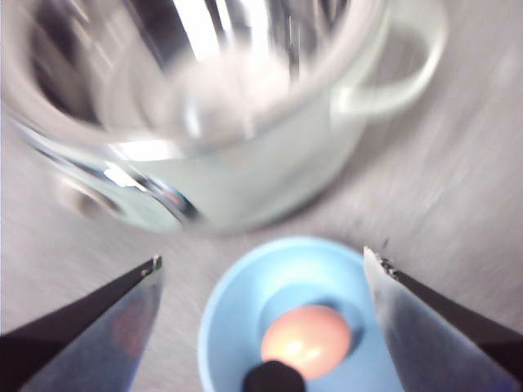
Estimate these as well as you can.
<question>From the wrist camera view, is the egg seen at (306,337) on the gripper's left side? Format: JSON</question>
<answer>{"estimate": false}</answer>
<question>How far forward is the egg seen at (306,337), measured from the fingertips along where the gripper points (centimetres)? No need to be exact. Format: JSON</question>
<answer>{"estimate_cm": 7}</answer>
